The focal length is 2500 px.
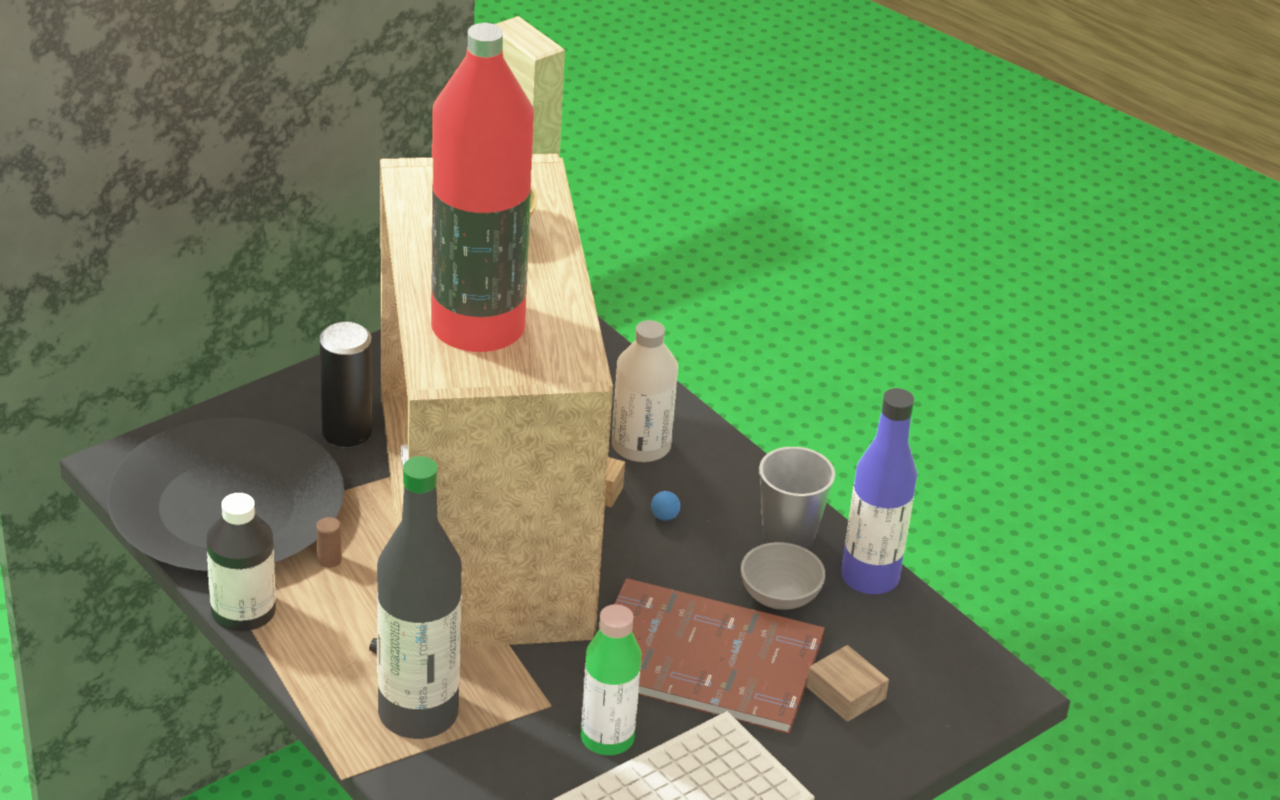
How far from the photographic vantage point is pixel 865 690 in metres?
2.383

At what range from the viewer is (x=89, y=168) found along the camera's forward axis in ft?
8.623

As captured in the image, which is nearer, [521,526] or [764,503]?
[521,526]

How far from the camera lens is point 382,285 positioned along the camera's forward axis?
2607 millimetres

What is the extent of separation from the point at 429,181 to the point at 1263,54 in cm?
244.2

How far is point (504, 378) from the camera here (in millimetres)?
2261

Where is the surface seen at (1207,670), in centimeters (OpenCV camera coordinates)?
(81.5, 38.8, 358.9)

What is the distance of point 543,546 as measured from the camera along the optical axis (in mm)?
2363

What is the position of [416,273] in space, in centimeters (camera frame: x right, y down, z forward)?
(-21.3, -12.0, 237.8)

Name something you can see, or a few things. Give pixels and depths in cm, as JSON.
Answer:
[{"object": "ball", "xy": [665, 505], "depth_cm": 257.6}]

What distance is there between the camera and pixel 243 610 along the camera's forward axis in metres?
2.413

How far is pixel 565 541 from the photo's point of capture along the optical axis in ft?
7.754

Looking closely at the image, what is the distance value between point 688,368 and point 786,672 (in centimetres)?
168.1

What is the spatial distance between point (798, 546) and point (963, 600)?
1.194 metres

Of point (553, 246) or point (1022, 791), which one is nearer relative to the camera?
point (553, 246)

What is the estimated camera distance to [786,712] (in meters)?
2.373

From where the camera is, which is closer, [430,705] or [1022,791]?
[430,705]

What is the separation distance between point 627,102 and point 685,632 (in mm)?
2371
